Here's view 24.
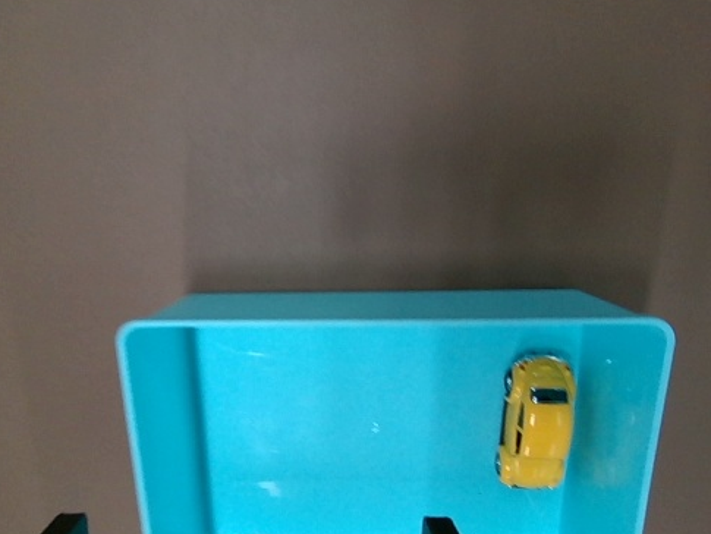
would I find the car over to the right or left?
right
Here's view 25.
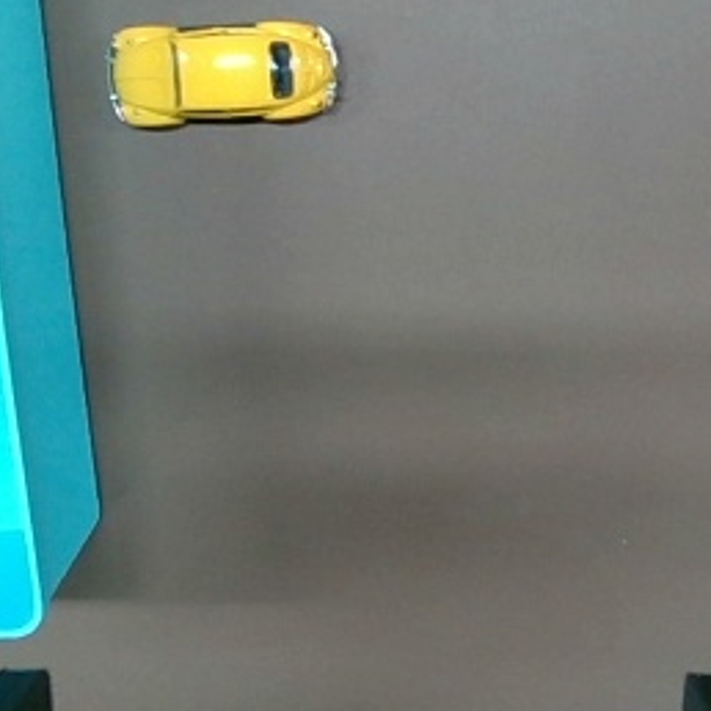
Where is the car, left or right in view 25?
left
